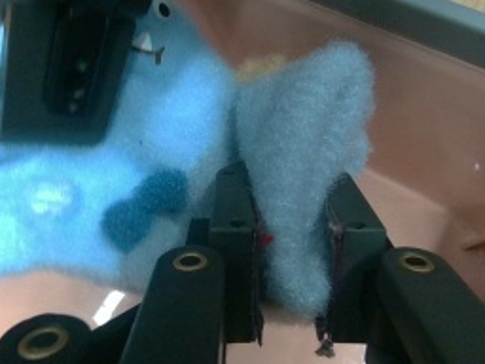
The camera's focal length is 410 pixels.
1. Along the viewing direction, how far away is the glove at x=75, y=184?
103 millimetres
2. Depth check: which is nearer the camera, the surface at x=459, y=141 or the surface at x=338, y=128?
The surface at x=338, y=128
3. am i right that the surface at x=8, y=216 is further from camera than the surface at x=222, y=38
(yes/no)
No
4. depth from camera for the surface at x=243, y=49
150 millimetres
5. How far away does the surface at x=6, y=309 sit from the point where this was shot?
173 millimetres
